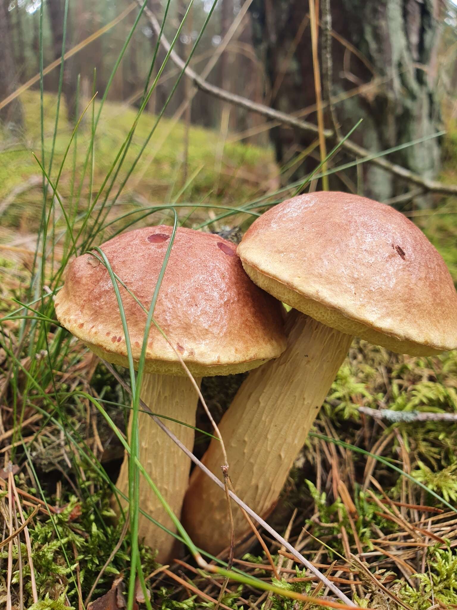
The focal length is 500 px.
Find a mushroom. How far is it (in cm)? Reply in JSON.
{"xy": [189, 323], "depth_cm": 16.6}
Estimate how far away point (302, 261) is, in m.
0.165
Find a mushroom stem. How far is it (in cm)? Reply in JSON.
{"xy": [265, 430], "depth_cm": 21.4}
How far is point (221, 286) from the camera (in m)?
0.180
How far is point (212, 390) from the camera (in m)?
0.264
